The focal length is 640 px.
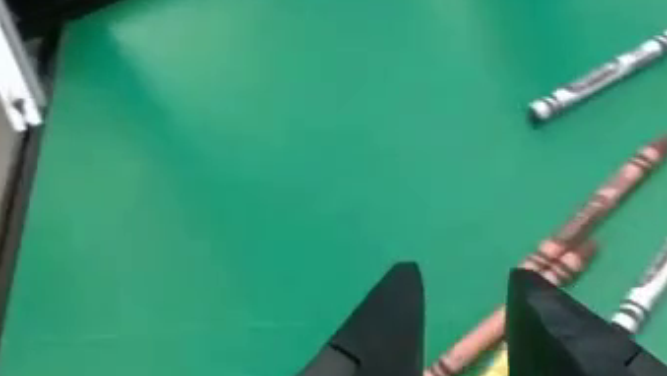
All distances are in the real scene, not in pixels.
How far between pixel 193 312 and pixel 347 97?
14.0 centimetres

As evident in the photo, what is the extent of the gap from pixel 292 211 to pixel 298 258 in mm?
29

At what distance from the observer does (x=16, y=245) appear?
0.394 m

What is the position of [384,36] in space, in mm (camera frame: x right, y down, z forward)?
(31, -89, 376)

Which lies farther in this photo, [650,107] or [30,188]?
[30,188]

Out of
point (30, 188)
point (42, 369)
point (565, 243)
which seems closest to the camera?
point (565, 243)

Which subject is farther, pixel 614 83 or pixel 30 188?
pixel 30 188

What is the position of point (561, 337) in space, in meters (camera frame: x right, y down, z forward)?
(0.028, 0.018, 0.074)

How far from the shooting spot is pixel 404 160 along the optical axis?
0.315 meters

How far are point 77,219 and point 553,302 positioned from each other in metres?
0.349

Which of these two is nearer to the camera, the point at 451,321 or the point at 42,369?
the point at 451,321

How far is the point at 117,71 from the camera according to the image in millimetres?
468

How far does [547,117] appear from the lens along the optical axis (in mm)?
289

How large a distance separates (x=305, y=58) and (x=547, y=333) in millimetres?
335

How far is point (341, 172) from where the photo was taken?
32.6 centimetres

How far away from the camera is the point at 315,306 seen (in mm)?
285

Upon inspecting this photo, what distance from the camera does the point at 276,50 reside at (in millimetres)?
409

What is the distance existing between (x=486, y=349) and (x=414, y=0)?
227mm

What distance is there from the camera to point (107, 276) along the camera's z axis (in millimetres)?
348

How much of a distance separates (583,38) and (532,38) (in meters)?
0.027

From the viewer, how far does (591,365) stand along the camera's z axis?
2.66 inches

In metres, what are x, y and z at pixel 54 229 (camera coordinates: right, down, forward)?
(-0.161, 0.024, 0.389)

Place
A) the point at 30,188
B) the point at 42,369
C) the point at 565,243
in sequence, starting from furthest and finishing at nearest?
1. the point at 30,188
2. the point at 42,369
3. the point at 565,243
